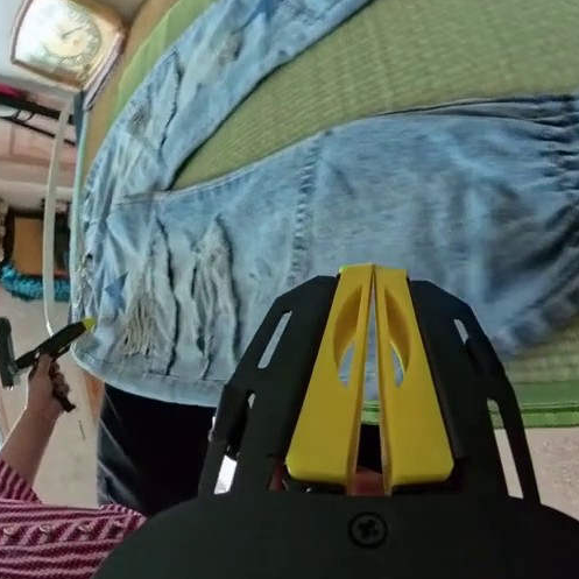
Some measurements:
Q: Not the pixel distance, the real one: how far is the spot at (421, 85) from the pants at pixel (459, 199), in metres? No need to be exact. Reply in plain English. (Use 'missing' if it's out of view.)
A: roughly 0.10 meters
